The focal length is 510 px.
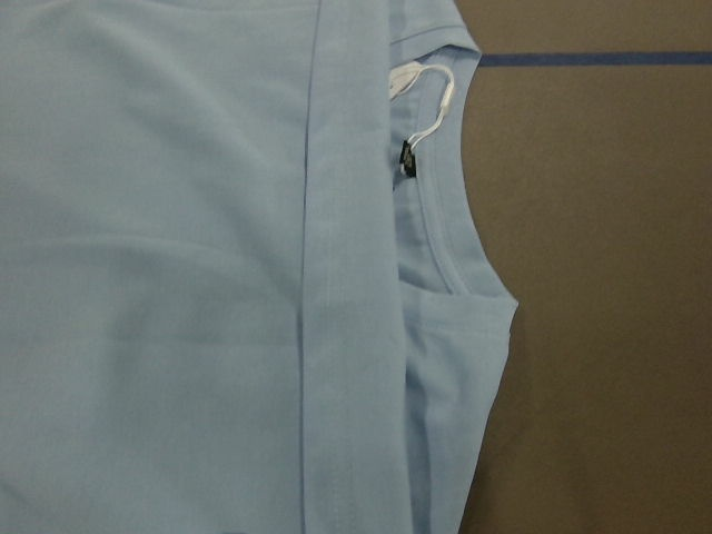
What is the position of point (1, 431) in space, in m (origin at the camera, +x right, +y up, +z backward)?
(-0.157, -0.073, -0.226)

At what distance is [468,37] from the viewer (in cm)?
31.2

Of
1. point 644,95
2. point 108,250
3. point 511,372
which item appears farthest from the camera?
point 644,95

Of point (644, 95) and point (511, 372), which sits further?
point (644, 95)

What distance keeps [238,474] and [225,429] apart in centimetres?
2.0

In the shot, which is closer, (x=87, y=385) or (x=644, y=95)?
(x=87, y=385)

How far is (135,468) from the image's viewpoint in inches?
8.62

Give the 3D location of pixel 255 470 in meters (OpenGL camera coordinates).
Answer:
(-0.043, -0.087, -0.217)

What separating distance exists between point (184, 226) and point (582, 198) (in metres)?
0.207

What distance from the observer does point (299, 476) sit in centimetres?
21.6

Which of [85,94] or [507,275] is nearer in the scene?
[507,275]

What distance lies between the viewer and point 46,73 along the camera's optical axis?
12.33 inches

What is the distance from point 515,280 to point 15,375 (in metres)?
0.239

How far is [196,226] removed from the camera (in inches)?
10.49

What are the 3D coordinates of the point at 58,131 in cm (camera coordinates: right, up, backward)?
(-17.1, 7.7, -29.4)

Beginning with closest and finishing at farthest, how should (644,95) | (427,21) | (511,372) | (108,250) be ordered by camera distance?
(511,372) < (108,250) < (644,95) < (427,21)

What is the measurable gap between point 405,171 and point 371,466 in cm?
14.9

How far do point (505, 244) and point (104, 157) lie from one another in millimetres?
222

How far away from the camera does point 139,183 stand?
0.913 ft

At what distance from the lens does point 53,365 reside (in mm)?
238

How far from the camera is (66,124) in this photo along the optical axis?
0.297m

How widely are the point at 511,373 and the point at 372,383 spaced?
63 mm

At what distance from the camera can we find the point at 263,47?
31.7 cm
